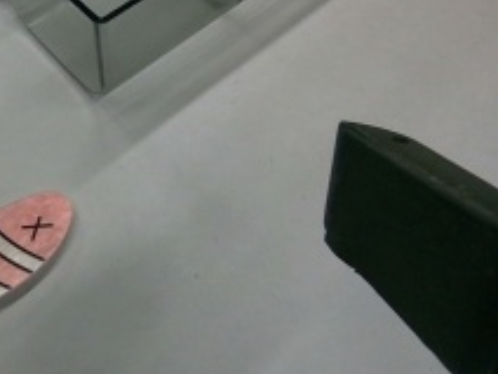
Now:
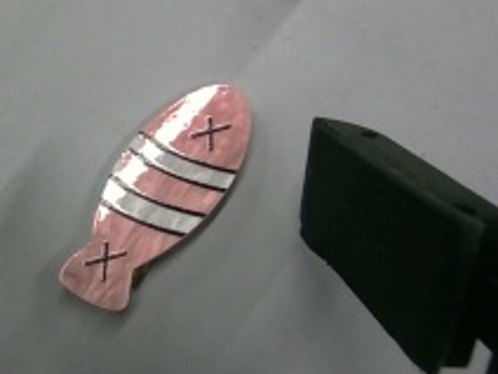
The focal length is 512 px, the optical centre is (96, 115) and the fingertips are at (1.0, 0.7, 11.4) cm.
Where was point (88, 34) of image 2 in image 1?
out of view
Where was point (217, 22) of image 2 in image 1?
[72, 147]
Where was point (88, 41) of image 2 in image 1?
out of view
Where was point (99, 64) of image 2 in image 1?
out of view
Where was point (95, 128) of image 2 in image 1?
out of view
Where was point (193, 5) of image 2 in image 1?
[59, 132]
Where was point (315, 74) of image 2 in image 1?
[134, 198]
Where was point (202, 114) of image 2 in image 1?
[34, 212]
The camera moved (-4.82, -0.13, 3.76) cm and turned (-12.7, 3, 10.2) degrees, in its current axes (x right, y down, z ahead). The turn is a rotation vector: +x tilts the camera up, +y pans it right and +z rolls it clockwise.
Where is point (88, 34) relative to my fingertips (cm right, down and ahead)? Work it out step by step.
Match in image 1: out of view, so can't triangulate
Depth ≈ 13.1 cm
Right of the camera = (x - centre x) · depth / focal length = (88 - 96) · 13.1 / 512 = -0.2 cm
Down from the camera = (y - centre y) · depth / focal length = (34 - 115) · 13.1 / 512 = -2.1 cm
From the fingertips = (right, down, depth) - fingertips = (-0.2, -2.1, 13.1) - (1.0, 0.7, 11.4) = (-1.2, -2.8, 1.7) cm
Between the fingers? no
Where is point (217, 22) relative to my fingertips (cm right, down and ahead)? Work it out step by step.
Match in image 1: (72, 147)
Lens distortion: small
Corrected for the turn = (72, 147) rotated by (12.7, -3, -10.2) degrees = (41, 40)
Disparity in x = 41 - 217 = -176 px
Pixels from centre = 41 - 96 = -55 px
Depth = (focal length · move right - pixels from centre · move ahead) / disparity = (512 · (-4.82) - (-55) · 3.76) / (-176) = (-2467.84 - (-206.8)) / (-176) = -2261.04 / (-176) = 12.8 cm
Right of the camera = (x - centre x) · depth / focal length = (217 - 96) · 12.8 / 512 = 3.0 cm
Down from the camera = (y - centre y) · depth / focal length = (22 - 115) · 12.8 / 512 = -2.3 cm
From the fingertips = (right, down, depth) - fingertips = (3.0, -2.3, 12.8) - (1.0, 0.7, 11.4) = (2.0, -3.0, 1.4) cm
Between the fingers? no
